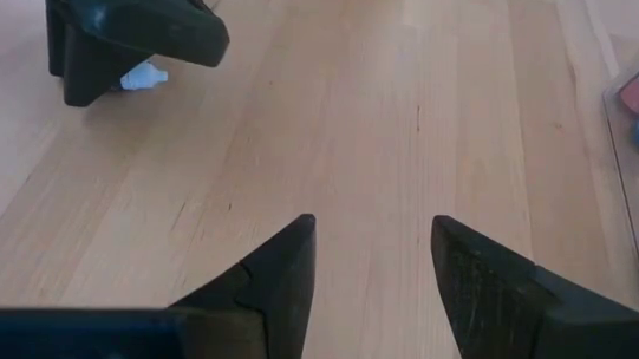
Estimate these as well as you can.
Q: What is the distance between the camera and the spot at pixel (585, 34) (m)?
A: 0.321 m.
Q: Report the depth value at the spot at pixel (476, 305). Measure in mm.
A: 80 mm.
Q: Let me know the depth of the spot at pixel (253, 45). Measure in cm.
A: 27.1 cm.
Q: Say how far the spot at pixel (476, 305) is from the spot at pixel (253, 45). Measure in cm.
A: 24.0 cm.
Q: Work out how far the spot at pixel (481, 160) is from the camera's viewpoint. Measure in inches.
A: 9.5 in.
